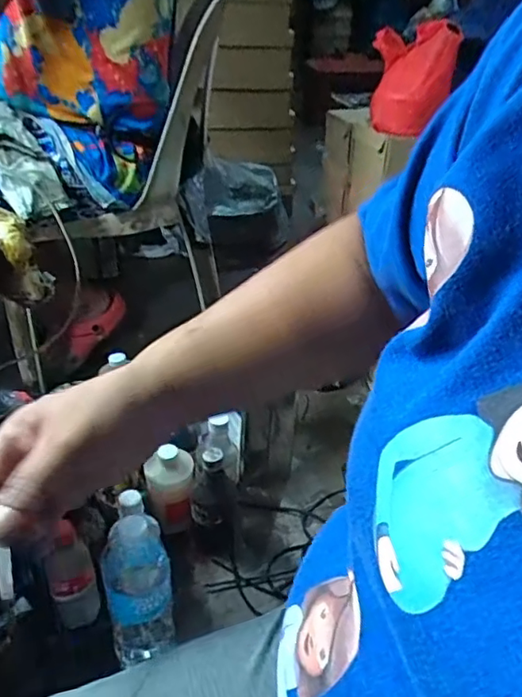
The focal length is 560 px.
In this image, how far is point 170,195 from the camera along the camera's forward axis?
1.029 m

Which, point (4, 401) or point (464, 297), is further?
point (4, 401)

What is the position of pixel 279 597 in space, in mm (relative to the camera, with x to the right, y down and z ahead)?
(27, 366, 824)

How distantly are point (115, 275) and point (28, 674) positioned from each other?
110.2 centimetres

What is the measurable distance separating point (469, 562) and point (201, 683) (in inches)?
8.74

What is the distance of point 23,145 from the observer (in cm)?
87.3

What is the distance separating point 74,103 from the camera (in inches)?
35.45

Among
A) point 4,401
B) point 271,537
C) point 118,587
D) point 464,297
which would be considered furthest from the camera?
point 271,537

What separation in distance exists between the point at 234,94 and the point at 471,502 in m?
1.702

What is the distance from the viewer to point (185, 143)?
3.248ft

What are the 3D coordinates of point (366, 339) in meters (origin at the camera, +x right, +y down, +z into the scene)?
(0.068, -0.006, 0.362)

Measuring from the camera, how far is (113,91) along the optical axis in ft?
2.938

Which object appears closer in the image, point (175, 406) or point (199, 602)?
point (175, 406)

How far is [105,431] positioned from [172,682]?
14.4 centimetres

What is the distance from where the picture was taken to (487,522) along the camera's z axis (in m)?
0.149

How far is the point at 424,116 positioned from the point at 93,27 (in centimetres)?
59.0

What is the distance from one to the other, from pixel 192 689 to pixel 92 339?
0.965 m

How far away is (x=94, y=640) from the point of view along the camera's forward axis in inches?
29.62

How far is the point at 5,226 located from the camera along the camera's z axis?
1.766ft

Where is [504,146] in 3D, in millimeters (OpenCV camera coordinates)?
(82, -68, 188)

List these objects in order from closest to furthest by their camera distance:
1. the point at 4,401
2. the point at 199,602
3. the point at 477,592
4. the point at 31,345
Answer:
1. the point at 477,592
2. the point at 4,401
3. the point at 199,602
4. the point at 31,345

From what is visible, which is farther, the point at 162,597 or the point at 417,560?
the point at 162,597

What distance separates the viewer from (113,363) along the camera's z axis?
1.036 metres
